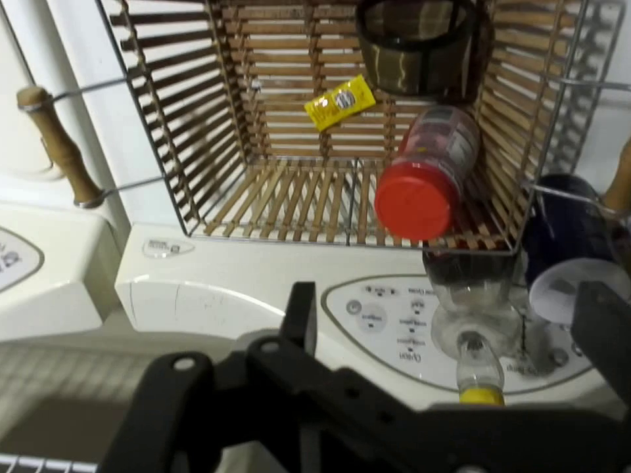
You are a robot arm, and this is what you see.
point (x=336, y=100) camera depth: 457mm.
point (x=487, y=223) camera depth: 458mm.
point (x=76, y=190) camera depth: 411mm.
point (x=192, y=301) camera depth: 610mm.
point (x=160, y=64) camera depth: 394mm.
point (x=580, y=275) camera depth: 396mm.
